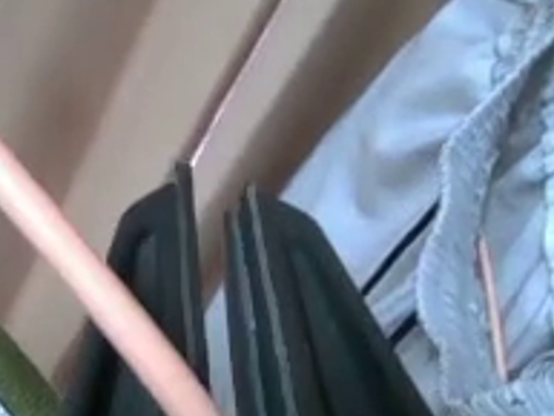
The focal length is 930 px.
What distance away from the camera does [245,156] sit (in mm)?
639

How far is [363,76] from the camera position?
1.957 ft

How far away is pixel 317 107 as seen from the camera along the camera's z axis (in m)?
0.612

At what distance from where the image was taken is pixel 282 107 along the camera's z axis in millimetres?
609

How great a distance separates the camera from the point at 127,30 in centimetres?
65.8

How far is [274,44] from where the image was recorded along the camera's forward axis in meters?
0.591

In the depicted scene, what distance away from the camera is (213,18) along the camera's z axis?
612 millimetres

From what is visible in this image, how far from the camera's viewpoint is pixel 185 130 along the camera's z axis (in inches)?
26.15

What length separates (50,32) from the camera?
709 mm
